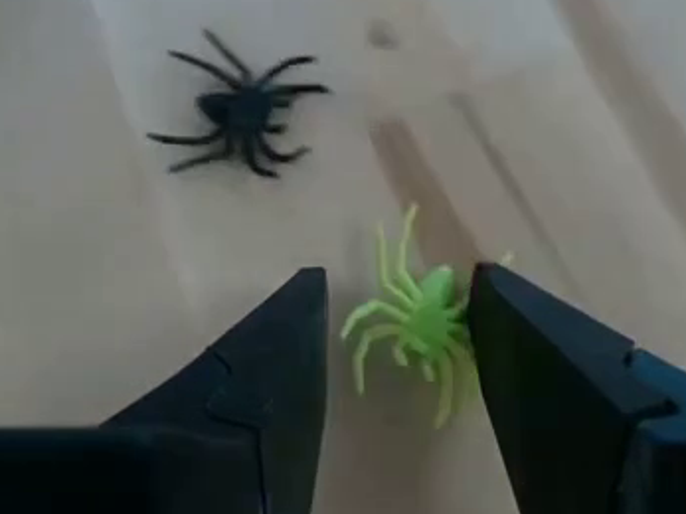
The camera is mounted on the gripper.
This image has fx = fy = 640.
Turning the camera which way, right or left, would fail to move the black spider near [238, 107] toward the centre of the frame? Right.
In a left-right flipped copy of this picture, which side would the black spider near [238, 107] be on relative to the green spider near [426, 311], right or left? Right.
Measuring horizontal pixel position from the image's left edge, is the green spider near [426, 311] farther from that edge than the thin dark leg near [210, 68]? Yes.
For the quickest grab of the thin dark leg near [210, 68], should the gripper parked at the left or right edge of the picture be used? Left.
